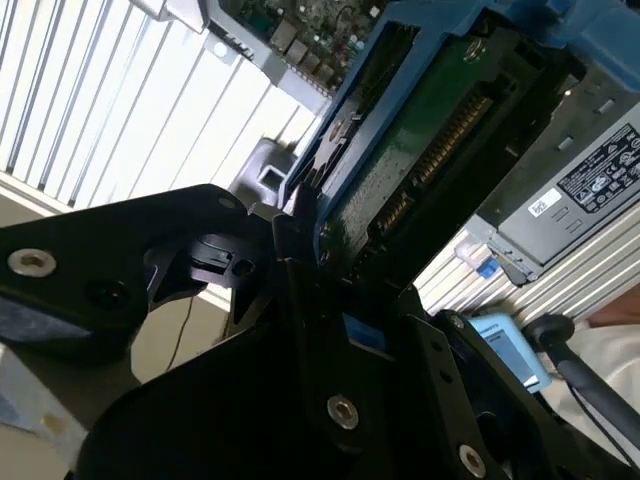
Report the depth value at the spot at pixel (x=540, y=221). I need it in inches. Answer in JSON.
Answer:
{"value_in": 13.4}
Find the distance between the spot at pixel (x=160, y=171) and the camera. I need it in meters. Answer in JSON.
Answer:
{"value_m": 0.519}
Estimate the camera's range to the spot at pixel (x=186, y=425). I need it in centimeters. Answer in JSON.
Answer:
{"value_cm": 6.1}
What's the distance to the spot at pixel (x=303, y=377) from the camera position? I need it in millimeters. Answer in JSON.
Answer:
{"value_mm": 69}
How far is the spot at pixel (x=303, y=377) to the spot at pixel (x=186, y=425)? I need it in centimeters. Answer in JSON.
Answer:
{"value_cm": 2.0}
